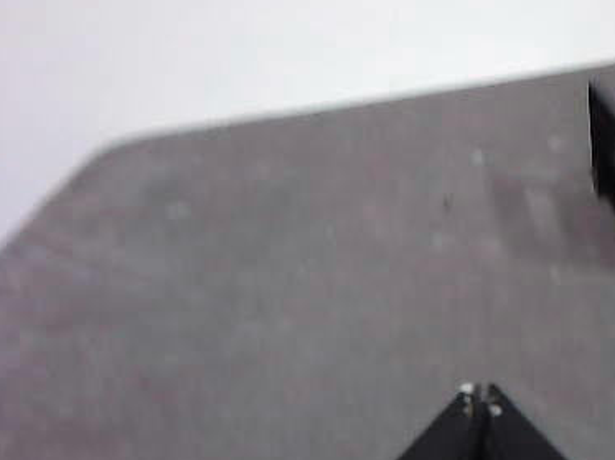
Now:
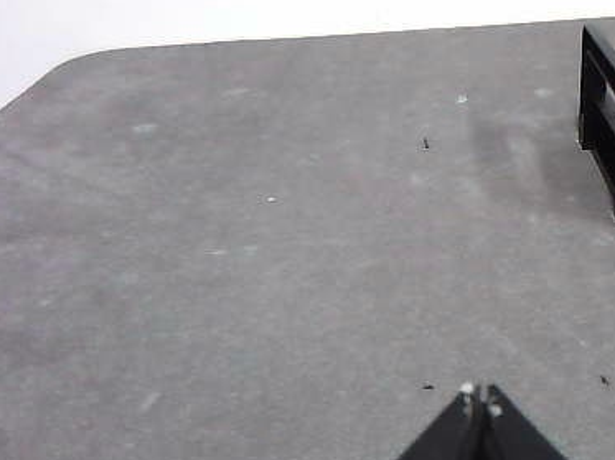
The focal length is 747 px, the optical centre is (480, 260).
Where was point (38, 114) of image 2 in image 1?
[78, 204]
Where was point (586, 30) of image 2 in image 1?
[591, 85]
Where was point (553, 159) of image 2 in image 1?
[571, 210]
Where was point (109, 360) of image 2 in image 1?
[158, 443]
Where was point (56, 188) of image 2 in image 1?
[99, 276]
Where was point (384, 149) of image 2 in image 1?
[407, 213]
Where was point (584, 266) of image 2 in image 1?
[608, 316]
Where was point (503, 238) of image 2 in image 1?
[527, 293]
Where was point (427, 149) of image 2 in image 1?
[448, 209]
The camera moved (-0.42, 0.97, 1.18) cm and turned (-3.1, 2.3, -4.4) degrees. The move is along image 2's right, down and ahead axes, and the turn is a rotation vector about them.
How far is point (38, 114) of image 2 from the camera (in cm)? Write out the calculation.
Same point in image 1: (78, 204)
Lens distortion: small
Without the rotation = (78, 204) rotated by (3.1, -2.3, 4.4) degrees = (43, 129)
Disparity in y = 129 - 114 = 15 px
Pixels from centre = 129 - 260 = -131 px
Depth = (focal length * move down - pixels from centre * move ahead) / disparity = (747 * 0.97 - (-131) * 1.18) / 15 = (724.59 - (-154.58)) / 15 = 879.17 / 15 = 58.6 cm
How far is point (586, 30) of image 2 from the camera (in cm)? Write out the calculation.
Same point in image 1: (591, 85)
Lens distortion: small
Without the rotation = (591, 85) rotated by (3.1, -2.3, 4.4) degrees = (577, 51)
Disparity in y = 51 - 30 = 21 px
Pixels from centre = 51 - 260 = -209 px
Depth = (focal length * move down - pixels from centre * move ahead) / disparity = (747 * 0.97 - (-209) * 1.18) / 21 = (724.59 - (-246.62)) / 21 = 971.21 / 21 = 46.2 cm
